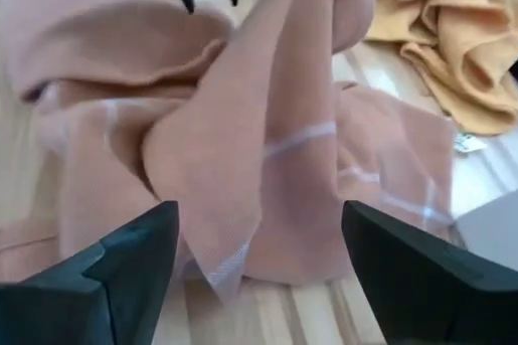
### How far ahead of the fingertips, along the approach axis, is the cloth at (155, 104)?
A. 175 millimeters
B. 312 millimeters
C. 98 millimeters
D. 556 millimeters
C

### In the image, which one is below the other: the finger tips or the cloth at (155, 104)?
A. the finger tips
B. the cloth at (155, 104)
A

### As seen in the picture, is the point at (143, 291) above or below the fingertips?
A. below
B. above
A

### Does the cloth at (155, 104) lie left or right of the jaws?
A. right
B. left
B

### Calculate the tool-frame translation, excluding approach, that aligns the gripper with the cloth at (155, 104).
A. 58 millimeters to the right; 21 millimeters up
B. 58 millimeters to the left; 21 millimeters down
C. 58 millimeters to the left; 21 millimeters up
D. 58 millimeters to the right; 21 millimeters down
C

